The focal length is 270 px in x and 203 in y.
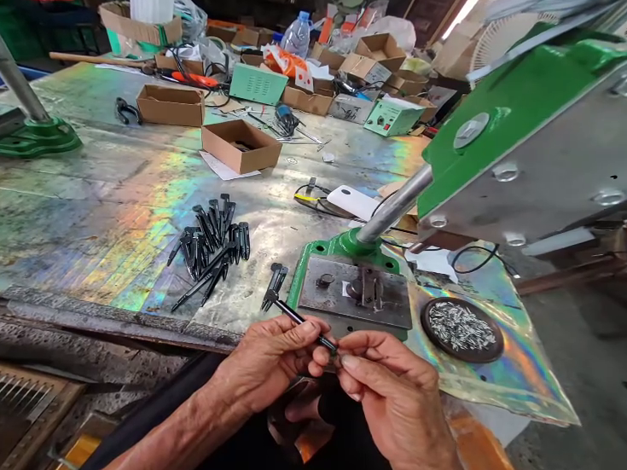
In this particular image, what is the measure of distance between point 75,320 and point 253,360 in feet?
0.854

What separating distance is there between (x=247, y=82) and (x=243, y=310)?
0.859 m

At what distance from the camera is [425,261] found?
504 mm

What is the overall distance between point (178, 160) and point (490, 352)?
70.1 centimetres

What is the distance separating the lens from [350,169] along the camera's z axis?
0.703m

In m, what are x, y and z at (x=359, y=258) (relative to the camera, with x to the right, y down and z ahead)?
(0.070, 0.051, 0.453)

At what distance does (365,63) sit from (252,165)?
81.4 cm

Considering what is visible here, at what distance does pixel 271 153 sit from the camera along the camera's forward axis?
589 mm

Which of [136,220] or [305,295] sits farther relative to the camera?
[136,220]

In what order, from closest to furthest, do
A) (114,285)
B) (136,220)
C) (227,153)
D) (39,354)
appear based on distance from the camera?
(114,285)
(136,220)
(227,153)
(39,354)

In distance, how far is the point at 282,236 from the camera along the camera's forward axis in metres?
0.479

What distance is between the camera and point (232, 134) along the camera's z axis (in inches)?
24.83

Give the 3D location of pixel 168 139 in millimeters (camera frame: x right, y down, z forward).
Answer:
(-342, -300, 589)

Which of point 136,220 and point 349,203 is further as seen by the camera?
point 349,203

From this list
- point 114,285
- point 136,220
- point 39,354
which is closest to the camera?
point 114,285

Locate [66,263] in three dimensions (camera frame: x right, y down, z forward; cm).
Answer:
(-35.3, 5.4, 33.1)

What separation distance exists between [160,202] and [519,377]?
2.157 ft

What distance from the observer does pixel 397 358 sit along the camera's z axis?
23.3 centimetres

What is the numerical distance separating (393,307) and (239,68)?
920 mm

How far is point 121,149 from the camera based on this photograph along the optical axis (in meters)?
0.524

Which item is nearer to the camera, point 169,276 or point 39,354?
point 169,276

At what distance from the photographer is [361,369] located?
8.48 inches

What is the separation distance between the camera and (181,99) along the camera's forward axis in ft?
2.051
